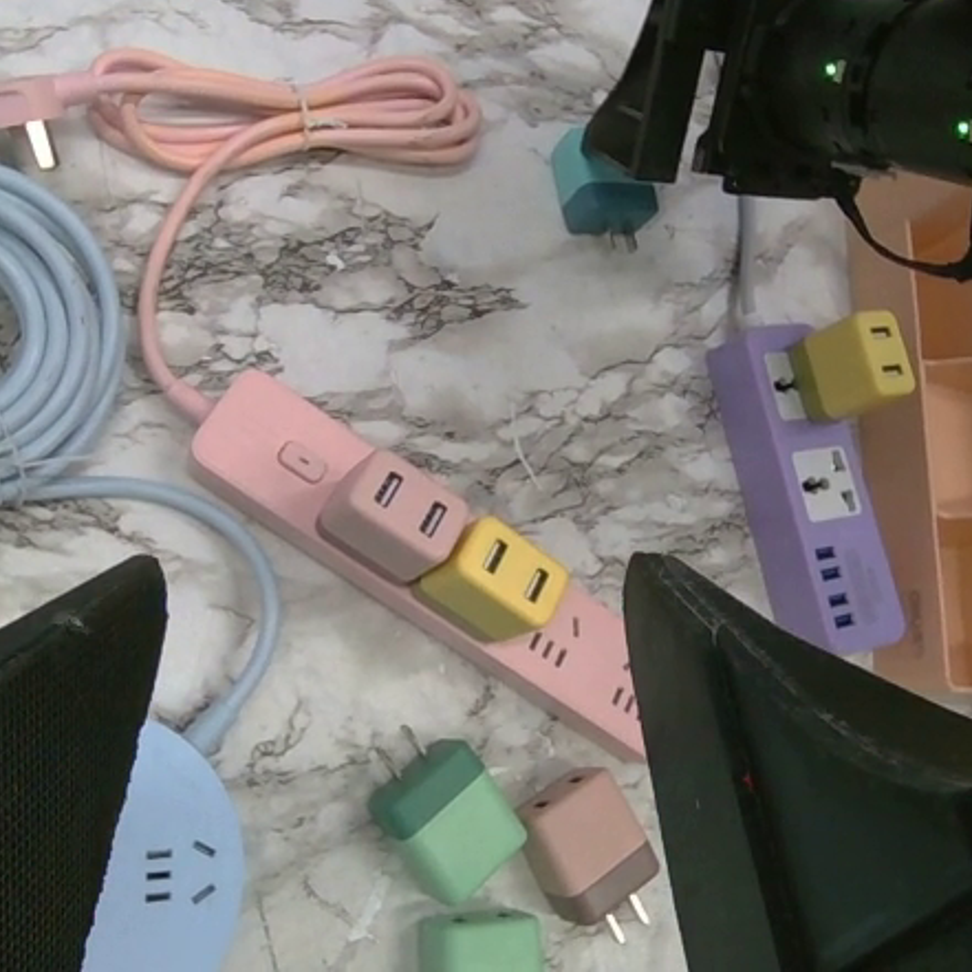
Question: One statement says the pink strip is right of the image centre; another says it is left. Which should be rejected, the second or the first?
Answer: The first.

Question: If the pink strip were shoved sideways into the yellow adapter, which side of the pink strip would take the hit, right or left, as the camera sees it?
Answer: Right.

